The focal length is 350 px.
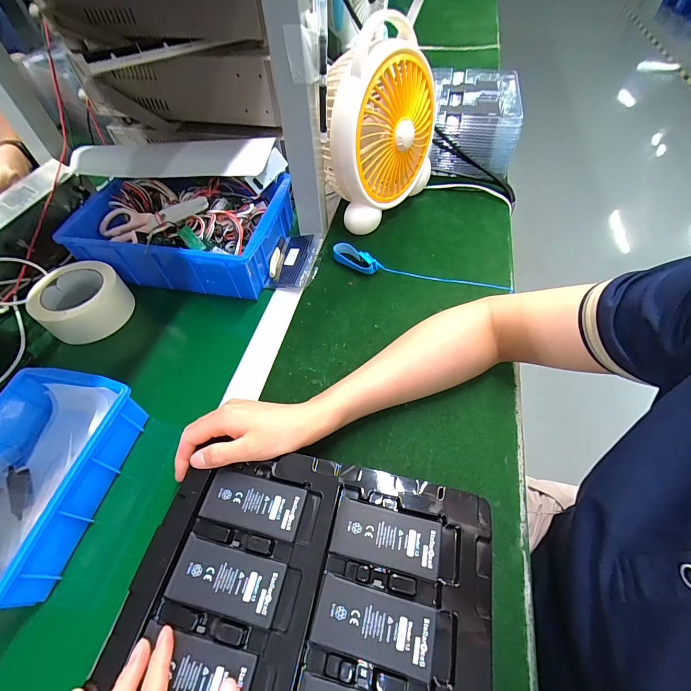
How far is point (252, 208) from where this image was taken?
50.5cm

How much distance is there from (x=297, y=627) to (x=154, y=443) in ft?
0.87

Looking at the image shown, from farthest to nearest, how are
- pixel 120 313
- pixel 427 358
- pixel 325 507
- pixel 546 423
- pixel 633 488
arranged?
pixel 546 423, pixel 120 313, pixel 427 358, pixel 325 507, pixel 633 488

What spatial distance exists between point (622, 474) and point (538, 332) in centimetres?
14.3

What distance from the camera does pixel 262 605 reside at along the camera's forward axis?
0.27m

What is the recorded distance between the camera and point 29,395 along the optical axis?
0.39 meters

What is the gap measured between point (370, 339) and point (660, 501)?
1.018 ft

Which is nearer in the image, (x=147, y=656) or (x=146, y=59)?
(x=147, y=656)

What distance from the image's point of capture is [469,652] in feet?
0.81

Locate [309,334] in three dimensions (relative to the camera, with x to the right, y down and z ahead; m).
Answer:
(-0.049, -0.015, 0.467)

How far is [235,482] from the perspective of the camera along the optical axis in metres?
0.32

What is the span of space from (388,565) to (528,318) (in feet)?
0.86

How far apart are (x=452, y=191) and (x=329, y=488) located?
0.56 meters

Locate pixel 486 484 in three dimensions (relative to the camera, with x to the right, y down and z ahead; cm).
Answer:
(14.1, 14.0, 34.7)

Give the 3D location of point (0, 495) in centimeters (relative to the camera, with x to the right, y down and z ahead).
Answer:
(-33.8, 14.7, 34.0)

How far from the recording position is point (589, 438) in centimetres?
105.7

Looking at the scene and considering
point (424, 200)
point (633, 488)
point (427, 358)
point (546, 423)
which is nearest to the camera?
point (633, 488)

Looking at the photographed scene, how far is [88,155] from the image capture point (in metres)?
0.52

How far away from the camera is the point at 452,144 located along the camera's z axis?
63.2 cm

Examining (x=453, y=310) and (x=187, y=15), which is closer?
(x=453, y=310)

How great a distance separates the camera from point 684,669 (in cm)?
18.6

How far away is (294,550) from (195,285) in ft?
1.24
